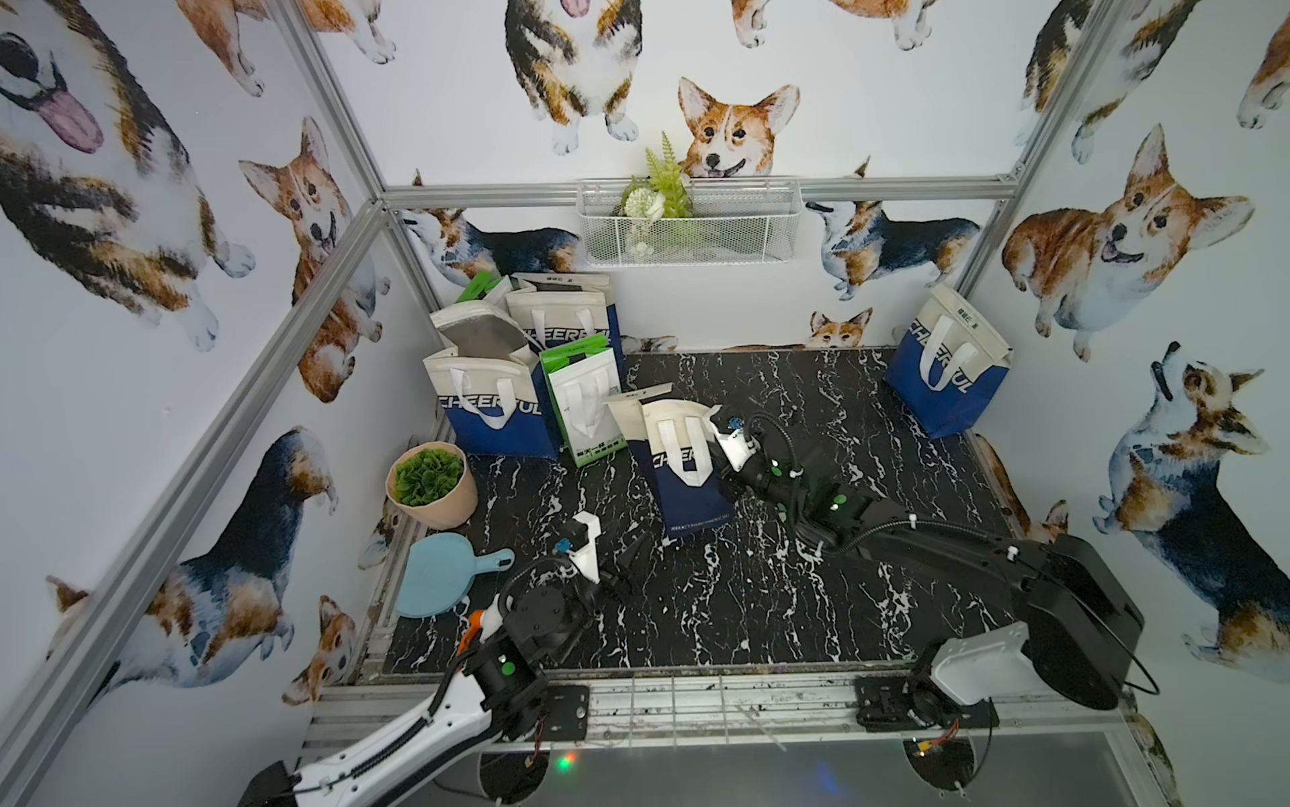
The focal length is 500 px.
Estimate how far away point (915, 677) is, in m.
0.67
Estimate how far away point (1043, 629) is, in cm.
43.4
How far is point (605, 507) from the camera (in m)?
0.98
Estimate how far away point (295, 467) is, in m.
0.72
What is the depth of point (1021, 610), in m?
0.46
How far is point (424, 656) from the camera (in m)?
0.81
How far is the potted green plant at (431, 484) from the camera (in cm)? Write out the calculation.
Real size ≈ 15.9 cm
Edges: (431, 440), (431, 528)
Apparent size = 528 - 440 = 88 px
Distance = focal length · real size / apparent size = 500 · 15.9 / 88 = 90.3 cm
